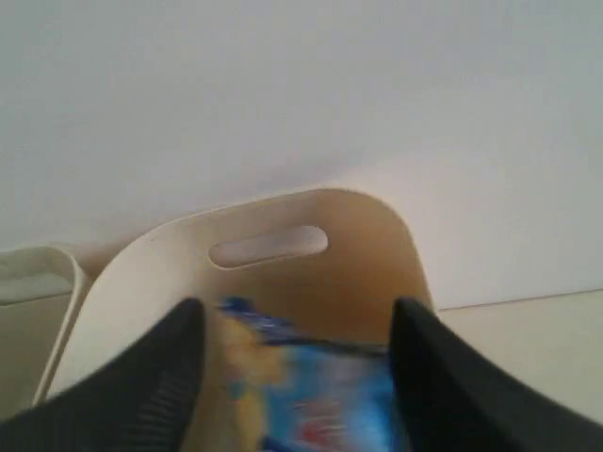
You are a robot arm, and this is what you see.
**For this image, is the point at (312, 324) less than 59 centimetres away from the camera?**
Yes

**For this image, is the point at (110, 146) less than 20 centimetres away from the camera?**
No

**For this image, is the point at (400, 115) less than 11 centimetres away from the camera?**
No

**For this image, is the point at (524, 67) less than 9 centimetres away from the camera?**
No

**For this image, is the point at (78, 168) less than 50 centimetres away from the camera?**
Yes

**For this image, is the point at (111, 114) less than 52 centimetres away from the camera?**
Yes

